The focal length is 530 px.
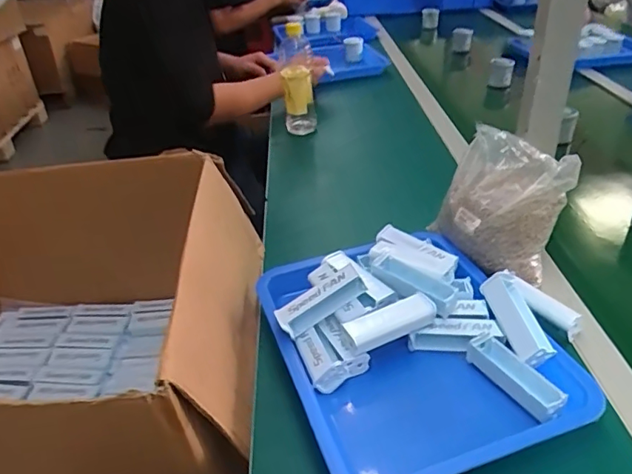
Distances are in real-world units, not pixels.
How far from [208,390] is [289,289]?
20.9 cm

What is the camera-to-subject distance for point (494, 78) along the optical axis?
4.199 feet

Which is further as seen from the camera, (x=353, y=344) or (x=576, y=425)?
(x=353, y=344)

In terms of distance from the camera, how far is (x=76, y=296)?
0.91 meters

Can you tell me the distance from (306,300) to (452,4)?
6.094ft

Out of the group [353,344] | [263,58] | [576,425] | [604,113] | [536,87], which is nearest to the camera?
[576,425]

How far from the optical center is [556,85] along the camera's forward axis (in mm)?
638

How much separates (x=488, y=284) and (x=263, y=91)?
778 mm

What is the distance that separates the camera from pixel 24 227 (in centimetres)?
84.6

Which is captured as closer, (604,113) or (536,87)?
(536,87)

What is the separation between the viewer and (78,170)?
76.9 cm

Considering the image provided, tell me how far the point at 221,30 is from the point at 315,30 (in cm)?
36.3

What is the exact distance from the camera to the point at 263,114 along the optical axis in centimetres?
139.3

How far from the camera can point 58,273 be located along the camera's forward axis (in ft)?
2.92

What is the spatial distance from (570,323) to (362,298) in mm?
225

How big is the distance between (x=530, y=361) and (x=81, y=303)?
28.48 inches

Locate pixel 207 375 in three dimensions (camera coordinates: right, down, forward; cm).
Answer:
(-10.1, 12.8, 49.4)

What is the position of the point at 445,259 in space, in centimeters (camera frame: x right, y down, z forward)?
(15.7, 2.7, 64.2)

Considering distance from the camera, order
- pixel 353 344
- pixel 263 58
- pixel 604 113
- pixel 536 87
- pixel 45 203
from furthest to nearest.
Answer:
pixel 604 113 → pixel 263 58 → pixel 45 203 → pixel 536 87 → pixel 353 344

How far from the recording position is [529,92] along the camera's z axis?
653 millimetres

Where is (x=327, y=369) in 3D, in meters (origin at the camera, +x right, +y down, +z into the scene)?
(0.011, 0.132, 0.531)

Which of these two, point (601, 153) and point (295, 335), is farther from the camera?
point (601, 153)

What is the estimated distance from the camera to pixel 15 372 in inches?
31.76
